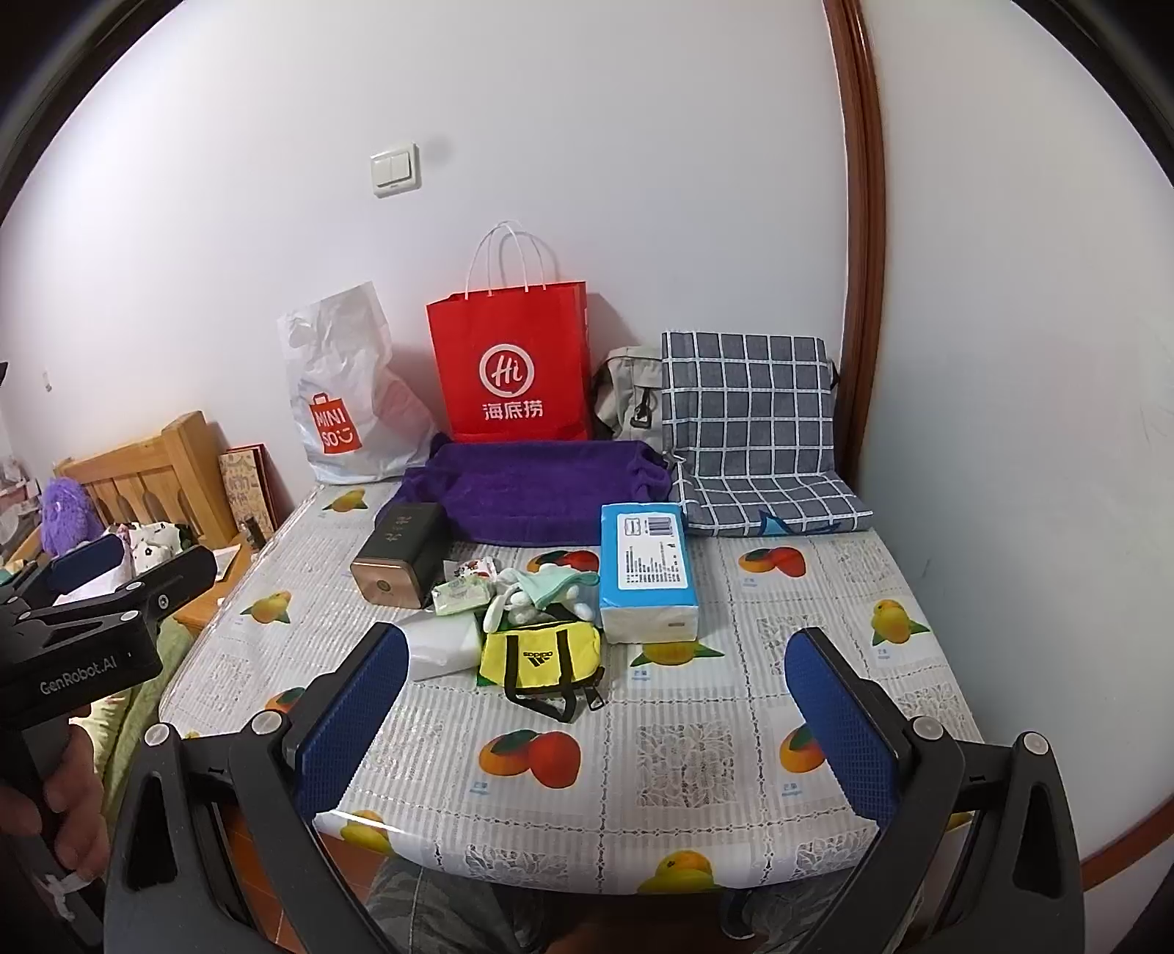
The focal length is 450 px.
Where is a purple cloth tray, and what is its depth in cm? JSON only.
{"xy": [527, 492], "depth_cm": 64.8}
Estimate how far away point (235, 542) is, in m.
0.88
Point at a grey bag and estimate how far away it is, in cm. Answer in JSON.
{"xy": [625, 379], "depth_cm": 67.5}
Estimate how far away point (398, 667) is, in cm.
10.1
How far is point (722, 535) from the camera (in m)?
0.54
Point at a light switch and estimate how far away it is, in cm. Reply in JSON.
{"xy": [397, 166], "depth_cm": 56.2}
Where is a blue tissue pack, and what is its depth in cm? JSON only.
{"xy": [646, 577], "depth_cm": 41.5}
